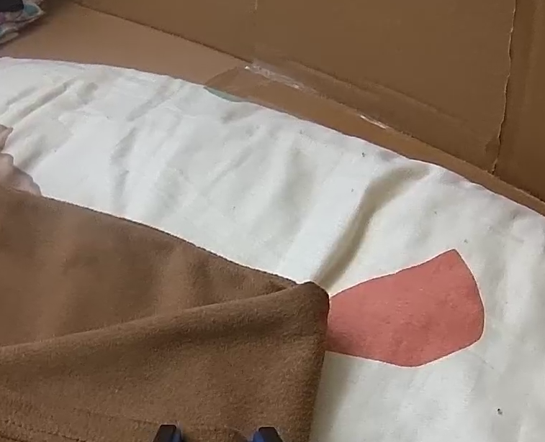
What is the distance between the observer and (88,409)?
0.169m

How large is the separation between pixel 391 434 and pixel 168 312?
0.094 m

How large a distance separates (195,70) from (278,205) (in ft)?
0.680

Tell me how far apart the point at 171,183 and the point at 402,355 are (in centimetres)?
14.7

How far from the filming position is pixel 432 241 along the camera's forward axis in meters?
0.242

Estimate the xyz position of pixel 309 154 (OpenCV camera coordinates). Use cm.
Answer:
(2.1, -3.7, 29.6)

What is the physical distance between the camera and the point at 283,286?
20.5cm

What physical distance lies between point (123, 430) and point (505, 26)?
26.1cm

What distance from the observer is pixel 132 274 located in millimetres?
216

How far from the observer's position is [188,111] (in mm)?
333

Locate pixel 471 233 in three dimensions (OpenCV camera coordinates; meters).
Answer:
(0.094, 0.004, 0.243)

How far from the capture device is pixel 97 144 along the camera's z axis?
307mm

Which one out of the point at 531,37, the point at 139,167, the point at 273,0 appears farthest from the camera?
the point at 273,0

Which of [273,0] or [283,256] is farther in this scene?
[273,0]

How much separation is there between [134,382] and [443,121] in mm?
243

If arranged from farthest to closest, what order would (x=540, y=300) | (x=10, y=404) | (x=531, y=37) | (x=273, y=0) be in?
(x=273, y=0) > (x=531, y=37) > (x=540, y=300) > (x=10, y=404)

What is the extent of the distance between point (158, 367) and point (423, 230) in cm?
13.8

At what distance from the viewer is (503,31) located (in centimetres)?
25.6

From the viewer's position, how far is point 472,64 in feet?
0.933

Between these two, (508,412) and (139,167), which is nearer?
(508,412)

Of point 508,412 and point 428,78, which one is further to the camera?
point 428,78

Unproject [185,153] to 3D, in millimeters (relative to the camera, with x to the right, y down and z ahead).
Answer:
(-48, -38, 296)

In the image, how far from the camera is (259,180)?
0.280 metres
